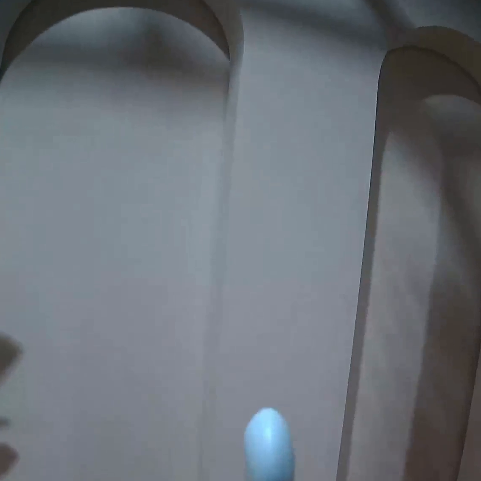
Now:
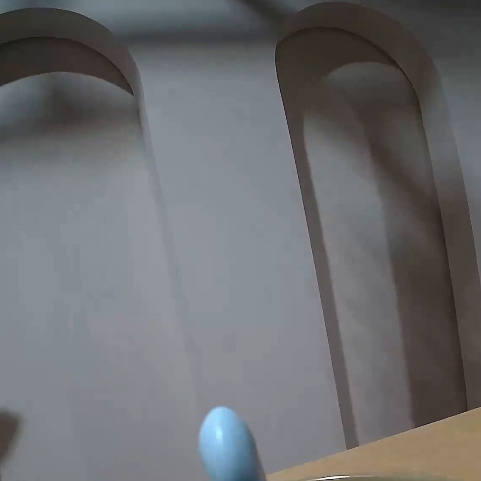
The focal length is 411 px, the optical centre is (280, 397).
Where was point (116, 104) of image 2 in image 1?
[209, 63]
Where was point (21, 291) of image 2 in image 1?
[58, 221]
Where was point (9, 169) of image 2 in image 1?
[83, 94]
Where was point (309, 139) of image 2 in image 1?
[387, 155]
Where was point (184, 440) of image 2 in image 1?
[179, 418]
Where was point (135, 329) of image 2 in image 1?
[163, 293]
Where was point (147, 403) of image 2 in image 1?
[154, 371]
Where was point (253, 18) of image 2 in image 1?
[371, 19]
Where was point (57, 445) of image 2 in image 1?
[51, 388]
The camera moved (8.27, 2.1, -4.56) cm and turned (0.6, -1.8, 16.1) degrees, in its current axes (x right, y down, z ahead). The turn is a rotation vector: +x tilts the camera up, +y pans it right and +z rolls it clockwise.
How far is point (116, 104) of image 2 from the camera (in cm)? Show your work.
In image 1: (209, 63)
Lens distortion: too large to triangulate
Depth: about 138.2 cm
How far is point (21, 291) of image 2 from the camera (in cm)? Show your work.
In image 1: (58, 221)
Lens distortion: too large to triangulate
Depth: about 135.2 cm
